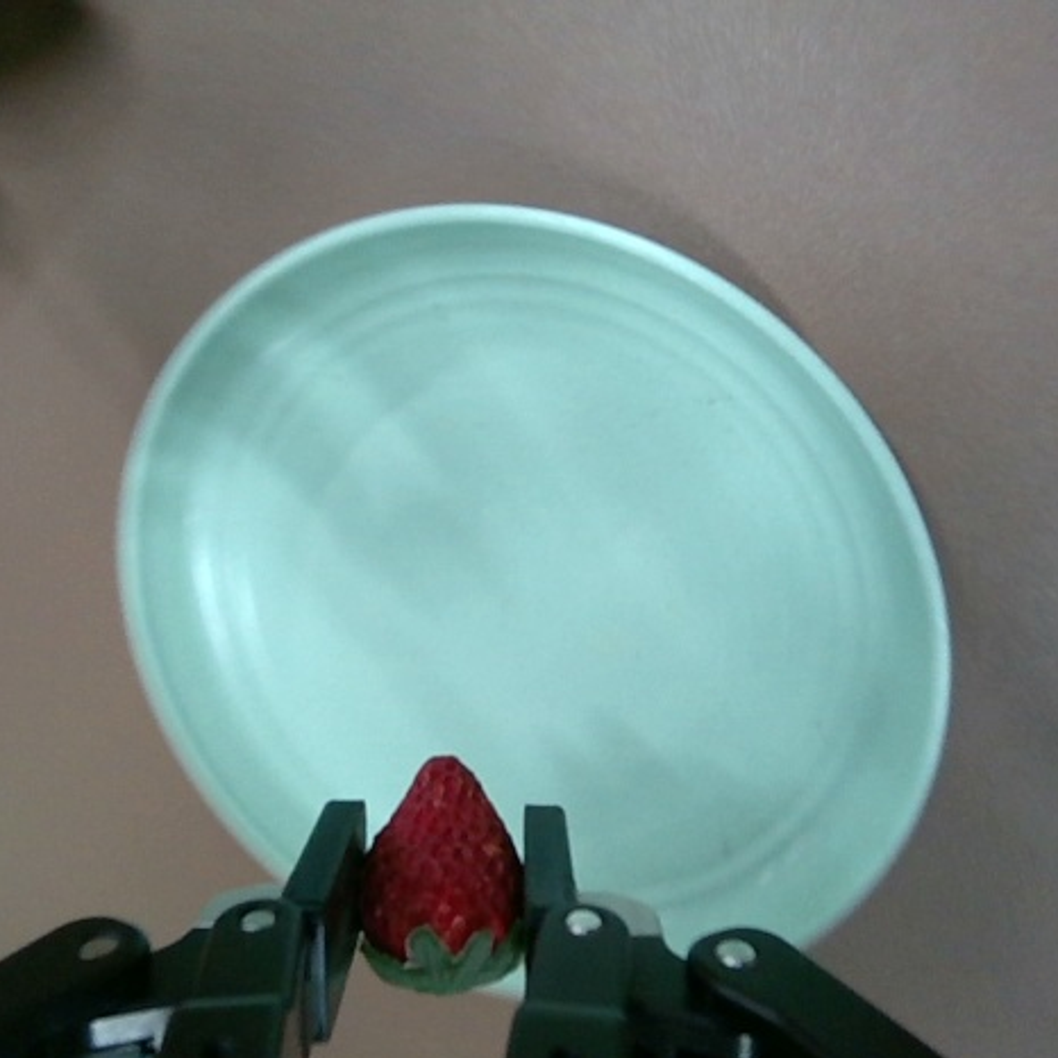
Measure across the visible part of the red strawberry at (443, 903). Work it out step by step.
True size ≈ 3.9 cm
Edges: (443, 757), (443, 993)
Size in the image = 993 - 757 = 236 px
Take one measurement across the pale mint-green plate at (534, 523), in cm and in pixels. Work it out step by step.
True size ≈ 19.5 cm
Edges: (120, 491), (949, 641)
Size in the image = sqrt((949 - 120)^2 + (641 - 491)^2) = 842 px
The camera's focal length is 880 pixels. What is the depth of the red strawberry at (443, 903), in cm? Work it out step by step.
Depth = focal length * true size / size in the image = 880 * 3.9 / 236 = 14.5 cm
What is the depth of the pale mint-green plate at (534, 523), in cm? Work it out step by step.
Depth = focal length * true size / size in the image = 880 * 19.5 / 842 = 20.4 cm
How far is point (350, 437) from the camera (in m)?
0.220
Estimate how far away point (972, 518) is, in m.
0.185
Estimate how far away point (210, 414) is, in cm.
21.7
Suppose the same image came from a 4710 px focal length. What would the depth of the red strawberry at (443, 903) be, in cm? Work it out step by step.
Depth = focal length * true size / size in the image = 4710 * 3.9 / 236 = 77.8 cm
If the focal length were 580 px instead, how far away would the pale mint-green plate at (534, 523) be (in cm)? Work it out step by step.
Depth = focal length * true size / size in the image = 580 * 19.5 / 842 = 13.4 cm
